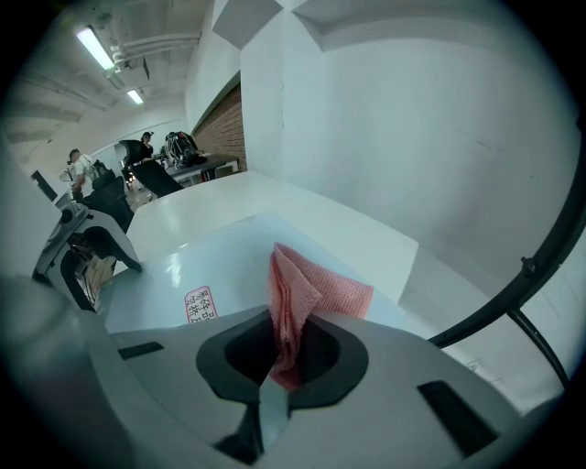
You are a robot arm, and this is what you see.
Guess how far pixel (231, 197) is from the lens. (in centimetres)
42.7
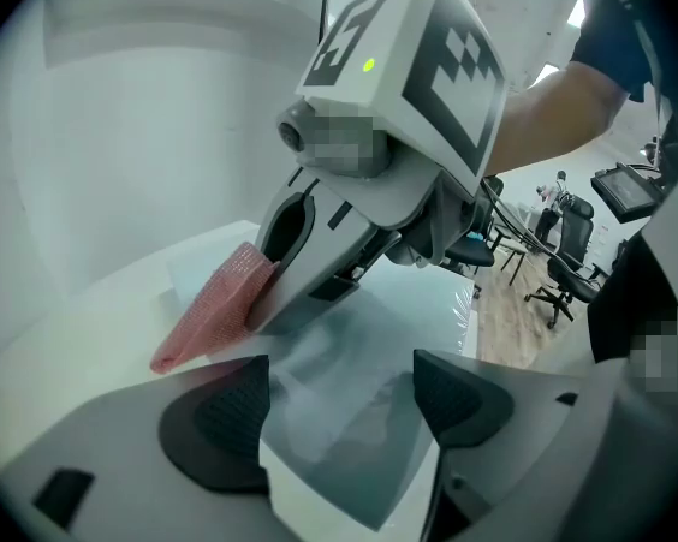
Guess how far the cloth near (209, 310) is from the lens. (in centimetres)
10.4
